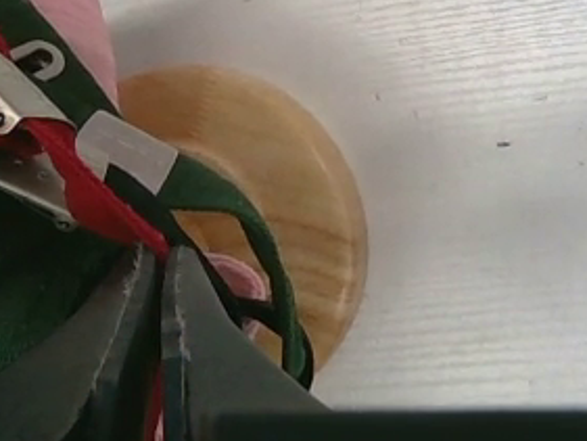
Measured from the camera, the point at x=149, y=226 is 6 inches away.
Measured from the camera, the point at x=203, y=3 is 14 inches away.
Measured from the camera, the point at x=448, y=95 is 13 inches away.
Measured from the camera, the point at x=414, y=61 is 13 inches away.
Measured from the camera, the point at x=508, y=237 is 13 inches away.
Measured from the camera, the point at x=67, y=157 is 5 inches away.
